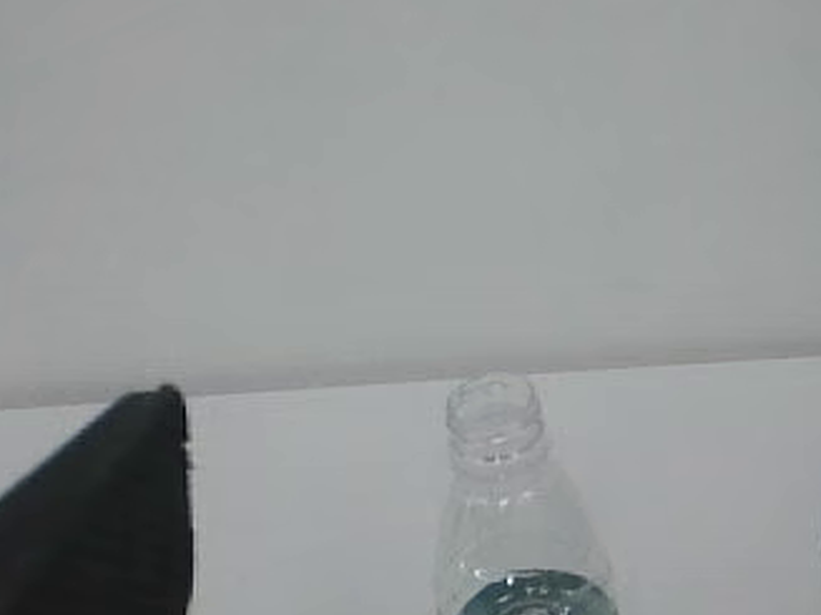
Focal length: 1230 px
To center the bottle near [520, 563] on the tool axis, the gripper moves 0.4 inches to the right and 7.6 inches down.
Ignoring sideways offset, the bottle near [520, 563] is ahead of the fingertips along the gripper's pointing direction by 7.9 inches.
